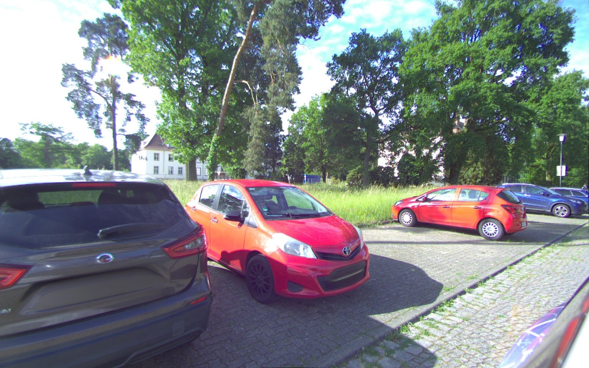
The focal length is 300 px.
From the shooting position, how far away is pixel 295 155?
56.0m

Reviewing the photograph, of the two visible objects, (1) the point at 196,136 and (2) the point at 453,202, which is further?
(1) the point at 196,136

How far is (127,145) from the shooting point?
38.8 m

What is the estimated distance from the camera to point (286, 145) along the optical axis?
185ft

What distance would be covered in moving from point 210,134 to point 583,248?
28.7 m

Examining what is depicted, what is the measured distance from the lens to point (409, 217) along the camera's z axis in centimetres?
1035

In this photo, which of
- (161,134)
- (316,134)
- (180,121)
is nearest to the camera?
(180,121)

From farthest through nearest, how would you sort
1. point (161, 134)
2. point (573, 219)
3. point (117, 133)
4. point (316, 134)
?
point (316, 134) > point (117, 133) > point (161, 134) > point (573, 219)

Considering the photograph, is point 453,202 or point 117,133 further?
point 117,133

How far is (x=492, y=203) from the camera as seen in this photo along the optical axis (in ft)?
28.2

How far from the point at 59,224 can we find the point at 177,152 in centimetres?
2601

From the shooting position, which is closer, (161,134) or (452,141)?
(161,134)

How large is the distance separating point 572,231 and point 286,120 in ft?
156

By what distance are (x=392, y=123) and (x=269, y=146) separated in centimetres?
2813

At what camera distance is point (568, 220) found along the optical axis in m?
13.4

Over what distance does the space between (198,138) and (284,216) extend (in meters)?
27.2

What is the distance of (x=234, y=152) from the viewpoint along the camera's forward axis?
93.0 feet

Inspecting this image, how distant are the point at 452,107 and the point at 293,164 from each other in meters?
27.4

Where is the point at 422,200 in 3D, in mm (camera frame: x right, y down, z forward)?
(4389, 630, 10115)

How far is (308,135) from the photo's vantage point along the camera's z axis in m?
54.5

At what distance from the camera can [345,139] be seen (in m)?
33.0

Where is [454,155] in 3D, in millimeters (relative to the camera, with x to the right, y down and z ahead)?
(18552, -2788, 34477)

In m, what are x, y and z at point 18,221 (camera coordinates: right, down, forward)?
(-2.29, 0.33, 2.56)
